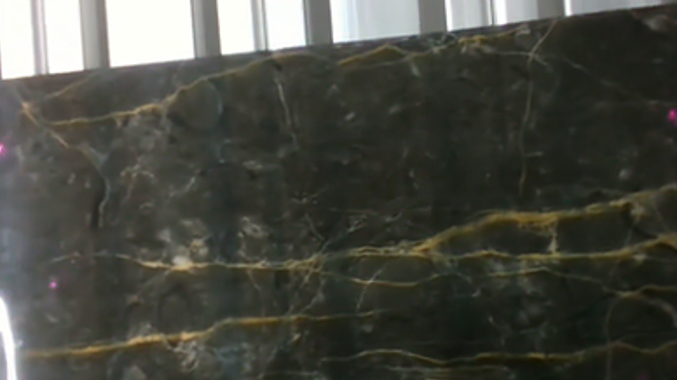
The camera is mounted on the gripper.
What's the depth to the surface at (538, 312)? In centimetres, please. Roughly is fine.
Roughly 26 cm
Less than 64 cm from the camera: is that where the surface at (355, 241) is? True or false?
True
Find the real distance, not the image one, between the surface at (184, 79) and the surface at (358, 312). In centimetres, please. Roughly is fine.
Roughly 10 cm
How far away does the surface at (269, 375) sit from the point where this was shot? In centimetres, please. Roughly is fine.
Roughly 27 cm
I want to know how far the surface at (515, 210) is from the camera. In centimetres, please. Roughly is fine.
Roughly 26 cm
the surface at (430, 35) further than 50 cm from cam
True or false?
False
